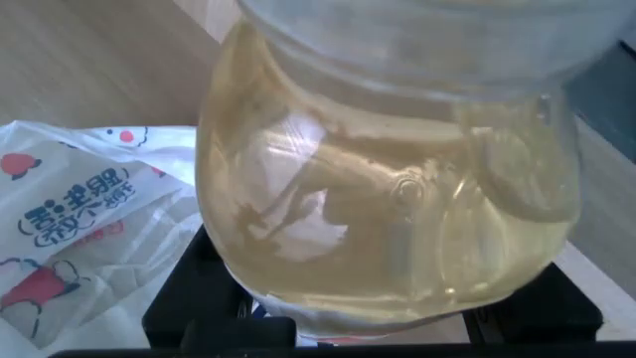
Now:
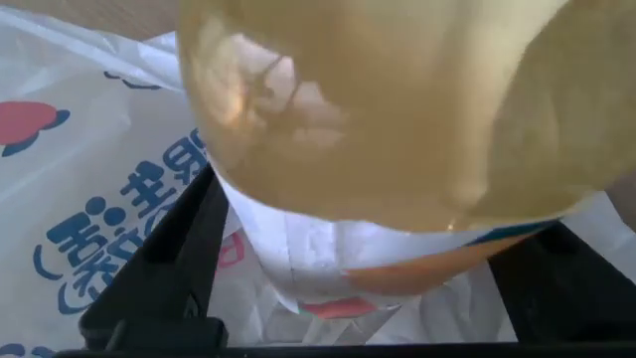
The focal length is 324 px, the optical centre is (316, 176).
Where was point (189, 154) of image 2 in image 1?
[99, 183]
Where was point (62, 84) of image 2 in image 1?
[41, 150]
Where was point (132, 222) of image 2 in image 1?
[68, 212]
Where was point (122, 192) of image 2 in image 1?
[64, 198]
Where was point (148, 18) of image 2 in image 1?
[70, 92]
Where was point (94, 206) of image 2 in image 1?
[49, 203]
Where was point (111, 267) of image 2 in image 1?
[61, 229]
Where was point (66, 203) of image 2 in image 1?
[33, 201]
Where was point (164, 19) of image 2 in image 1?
[81, 95]
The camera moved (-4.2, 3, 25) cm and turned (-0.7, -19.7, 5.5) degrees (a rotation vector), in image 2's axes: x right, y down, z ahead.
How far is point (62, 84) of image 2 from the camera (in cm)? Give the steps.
Match in image 1: (41, 150)
Lens distortion: small
Without the rotation = (41, 150) rotated by (0.7, 19.7, -5.5) degrees = (193, 168)
Shift in x = 193 - 62 = 131 px
Pixels from centre = 193 - 316 = -123 px
Depth = (focal length * move right - pixels from centre * move ahead) / shift = (324 * (-4.2) - (-123) * 25) / 131 = (-1360.8 - (-3075)) / 131 = 1714.2 / 131 = 13.1 cm
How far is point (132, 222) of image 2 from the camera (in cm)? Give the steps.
Match in image 1: (68, 212)
Lens distortion: small
Without the rotation = (68, 212) rotated by (0.7, 19.7, -5.5) degrees = (216, 217)
Shift in x = 216 - 132 = 84 px
Pixels from centre = 216 - 316 = -100 px
Depth = (focal length * move right - pixels from centre * move ahead) / shift = (324 * (-4.2) - (-100) * 25) / 84 = (-1360.8 - (-2500)) / 84 = 1139.2 / 84 = 13.6 cm
